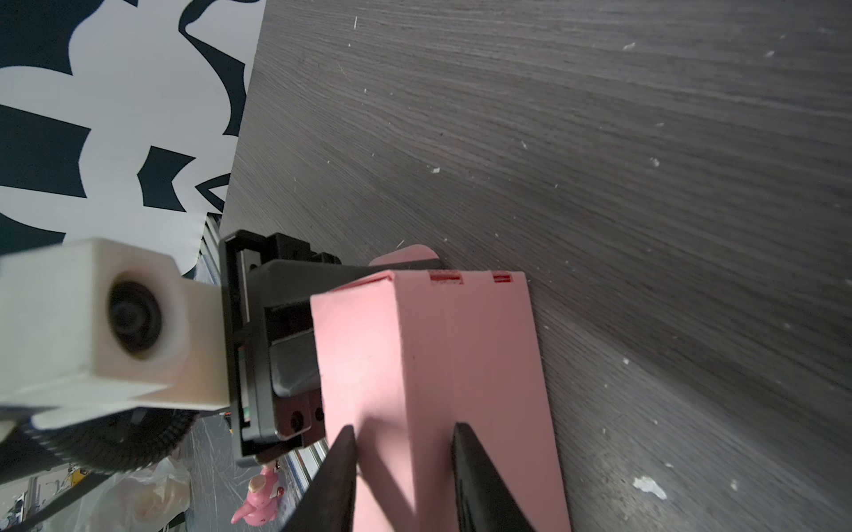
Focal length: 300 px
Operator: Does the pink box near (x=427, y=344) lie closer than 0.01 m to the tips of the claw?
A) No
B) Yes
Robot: A
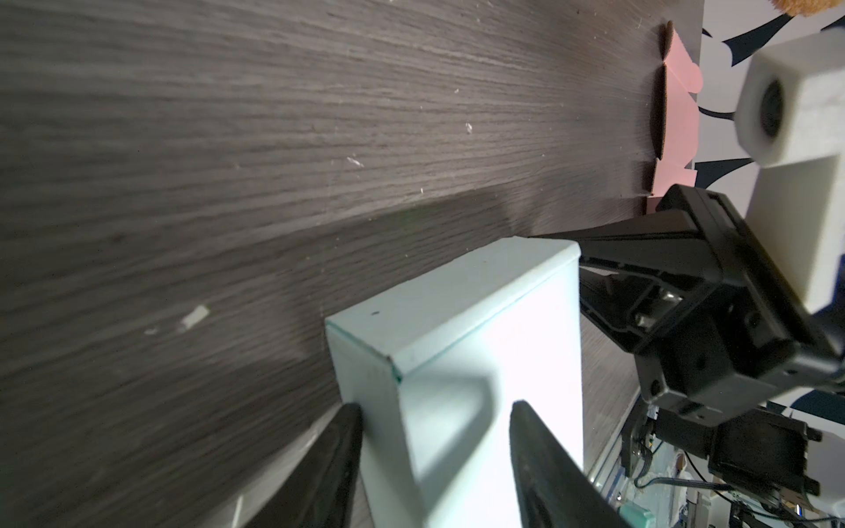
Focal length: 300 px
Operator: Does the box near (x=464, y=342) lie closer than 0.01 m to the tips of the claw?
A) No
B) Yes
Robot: A
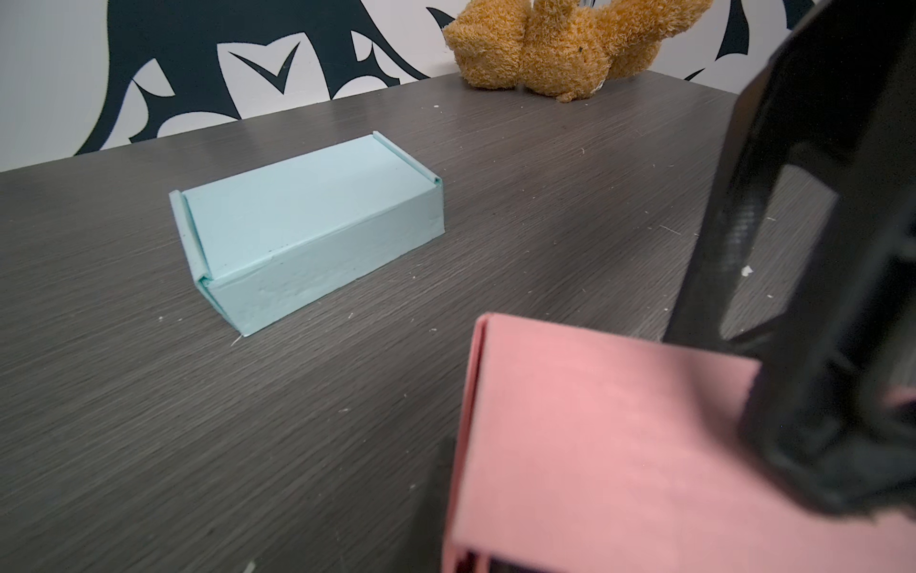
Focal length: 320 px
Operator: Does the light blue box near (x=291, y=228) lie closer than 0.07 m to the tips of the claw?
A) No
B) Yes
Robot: A
